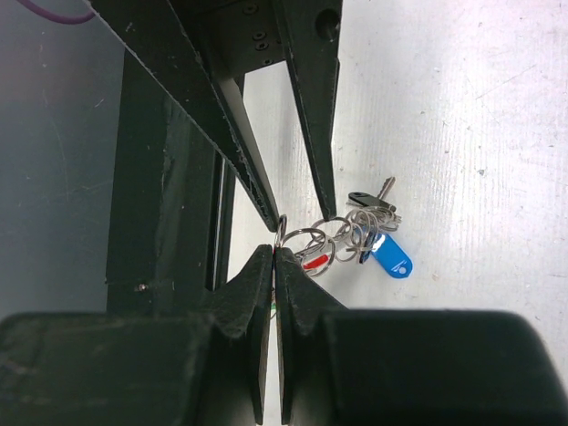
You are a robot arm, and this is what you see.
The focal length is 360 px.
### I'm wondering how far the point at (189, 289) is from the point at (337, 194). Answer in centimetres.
18.4 cm.

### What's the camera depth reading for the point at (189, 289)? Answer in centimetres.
37.8 cm.

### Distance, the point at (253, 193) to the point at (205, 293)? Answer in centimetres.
25.2 cm.

